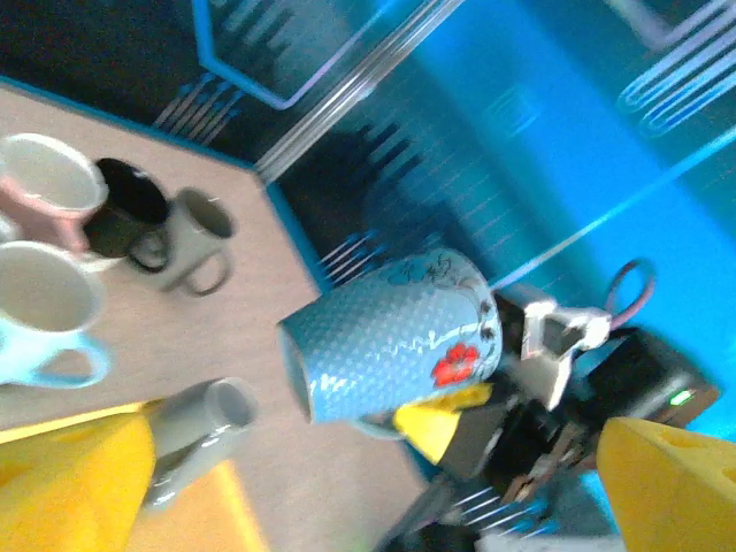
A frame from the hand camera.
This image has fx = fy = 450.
Q: Scanning the image from right to left, is the teal mug at (50,298) passed before the grey-blue ceramic mug at (405,334)?
A: No
Q: To reach the grey-blue ceramic mug at (405,334) starting at the teal mug at (50,298), which would be the wrong way to move in the image, left or right?
A: Left
